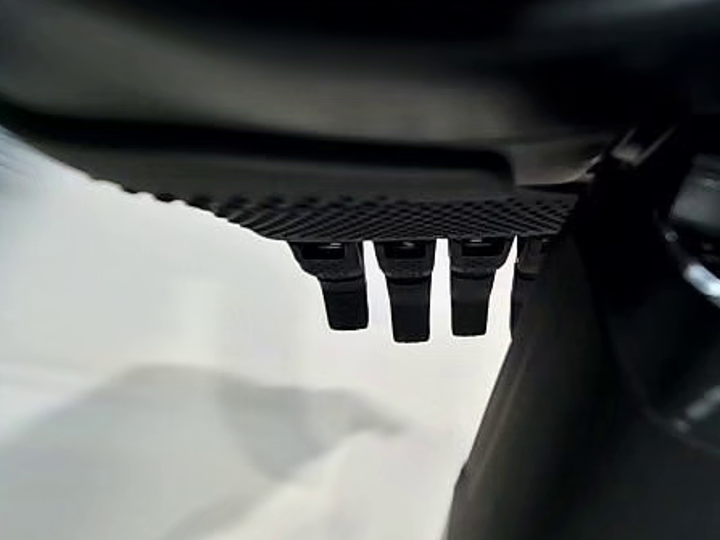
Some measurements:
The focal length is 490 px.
which one is more distant the surface at <319, 255> or the surface at <545, 458>
Answer:
The surface at <319, 255> is the farther one.
I need to know which is nearer the camera, the surface at <266, 182> or the surface at <239, 400>.
Answer:
Going with the surface at <266, 182>.
How far is the surface at <239, 400> to the surface at <562, 208>?
Answer:
The distance is about 19.1 cm.
Find which of the surface at <562, 208> and the surface at <355, 539> lies farther from the camera.
Answer:
That's the surface at <355, 539>.
Estimate depth: the surface at <310, 387>.
Answer:
Depth: 24.7 cm.
Distance of the surface at <319, 255> relative to the surface at <355, 539>?
Answer:
It comes to 16.6 cm.
